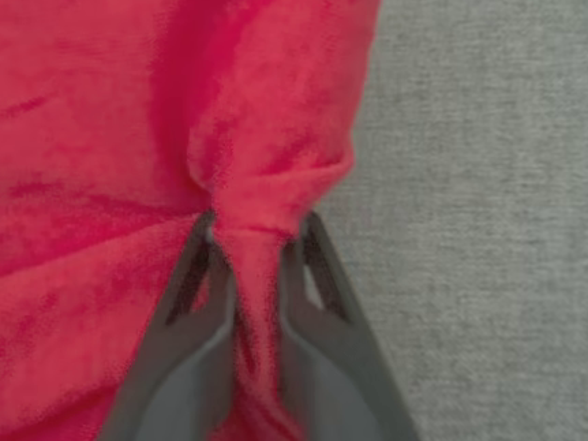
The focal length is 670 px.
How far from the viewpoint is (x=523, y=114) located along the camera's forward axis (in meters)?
0.145

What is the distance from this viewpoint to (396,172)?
14.3 cm

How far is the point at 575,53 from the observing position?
0.148 metres

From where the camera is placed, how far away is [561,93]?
0.146m

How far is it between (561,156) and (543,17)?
3.4cm

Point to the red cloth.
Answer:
(17,257)

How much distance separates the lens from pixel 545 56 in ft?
0.488

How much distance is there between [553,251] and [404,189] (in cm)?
3.0

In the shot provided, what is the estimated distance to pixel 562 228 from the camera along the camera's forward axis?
0.136 m

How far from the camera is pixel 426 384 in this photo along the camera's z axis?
130mm

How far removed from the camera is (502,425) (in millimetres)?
127

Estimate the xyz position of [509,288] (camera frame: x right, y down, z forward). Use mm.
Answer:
(41, 13, 134)

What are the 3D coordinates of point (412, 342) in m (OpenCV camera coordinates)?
(0.022, 0.023, 0.132)
